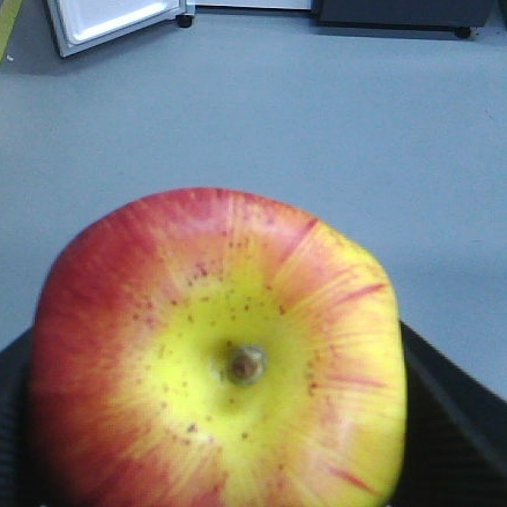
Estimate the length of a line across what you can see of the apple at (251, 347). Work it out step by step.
Physical size: about 6.3 cm
Opposite edges: (32, 347), (401, 347)
Size in the image = 401 - 32 = 369 px
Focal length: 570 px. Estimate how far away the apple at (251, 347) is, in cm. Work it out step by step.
Depth = focal length * physical size / size in the image = 570 * 6.3 / 369 = 9.7 cm
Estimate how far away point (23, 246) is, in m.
1.246
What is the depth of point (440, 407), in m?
0.086
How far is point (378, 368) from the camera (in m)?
0.095
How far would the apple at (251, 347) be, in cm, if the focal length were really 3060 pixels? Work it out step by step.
Depth = focal length * physical size / size in the image = 3060 * 6.3 / 369 = 52.2 cm
